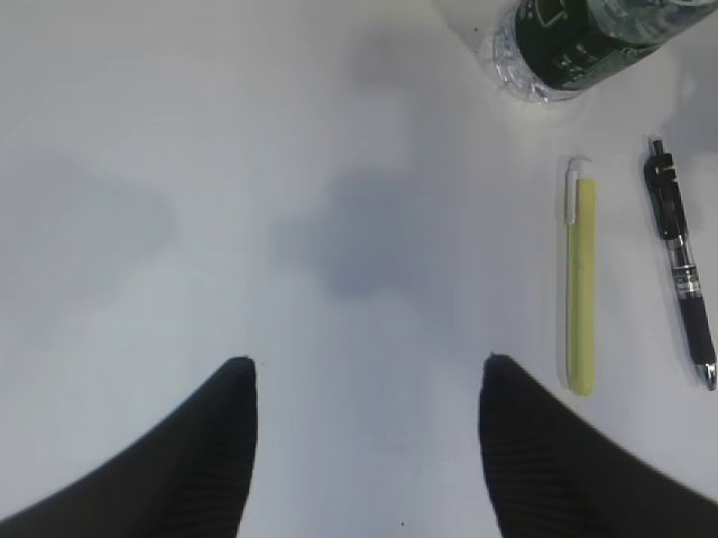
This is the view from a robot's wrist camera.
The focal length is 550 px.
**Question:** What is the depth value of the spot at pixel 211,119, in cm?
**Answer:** Its depth is about 26.9 cm.

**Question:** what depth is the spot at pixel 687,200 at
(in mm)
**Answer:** Maybe 334 mm.

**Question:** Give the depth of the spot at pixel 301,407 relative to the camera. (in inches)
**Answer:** It's roughly 10.4 in from the lens.

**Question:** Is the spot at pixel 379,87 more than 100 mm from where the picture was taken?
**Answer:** Yes.

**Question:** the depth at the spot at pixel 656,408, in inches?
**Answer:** 12.4 in or so.

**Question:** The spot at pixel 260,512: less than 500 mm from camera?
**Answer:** Yes.

